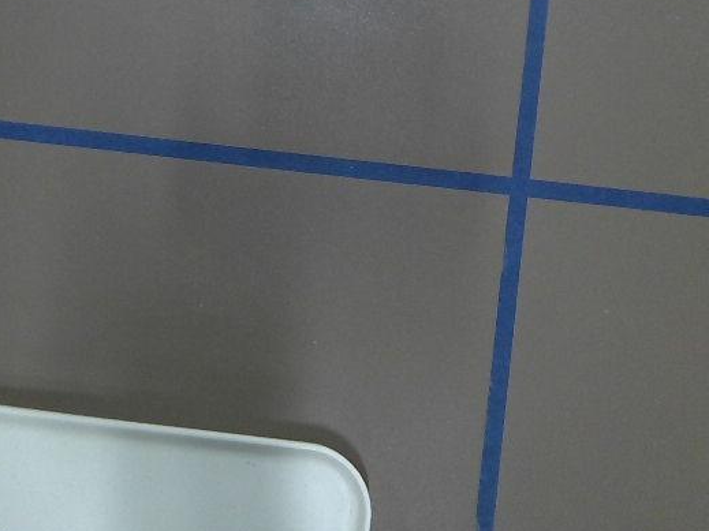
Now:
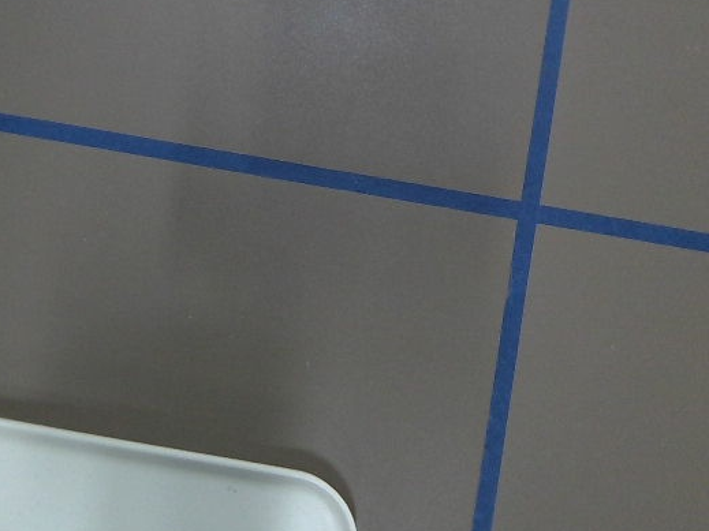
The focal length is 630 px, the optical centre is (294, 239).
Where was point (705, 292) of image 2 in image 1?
[694, 255]
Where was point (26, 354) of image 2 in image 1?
[49, 348]
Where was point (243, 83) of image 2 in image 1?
[238, 79]
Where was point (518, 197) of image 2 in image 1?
[509, 173]
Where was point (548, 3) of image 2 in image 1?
out of view
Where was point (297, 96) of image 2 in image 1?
[290, 88]
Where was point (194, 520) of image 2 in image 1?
[216, 495]
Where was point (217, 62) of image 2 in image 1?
[212, 59]
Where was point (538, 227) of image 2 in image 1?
[530, 200]
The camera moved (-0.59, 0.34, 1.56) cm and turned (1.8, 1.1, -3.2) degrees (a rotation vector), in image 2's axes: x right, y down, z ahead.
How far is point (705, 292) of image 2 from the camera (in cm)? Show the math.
In image 1: (694, 255)
Lens distortion: small
Corrected for the turn = (694, 255) rotated by (-1.8, -1.1, 3.2) degrees = (676, 296)
Shift in x = 676 − 705 = -29 px
Pixels from centre = 676 − 294 = 382 px
Depth = (focal length × move right − pixels from centre × move ahead) ÷ shift = (630 × (-0.59) − 382 × 1.56) ÷ (-29) = (-371.7 − 595.92) ÷ (-29) = -967.62 ÷ (-29) = 33.4 cm
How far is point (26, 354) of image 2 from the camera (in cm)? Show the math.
In image 1: (49, 348)
Lens distortion: small
Corrected for the turn = (49, 348) rotated by (-1.8, -1.1, 3.2) degrees = (27, 355)
Shift in x = 27 − 26 = 1 px, too small to triangulate
Estimated depth ≈ 32.9 cm
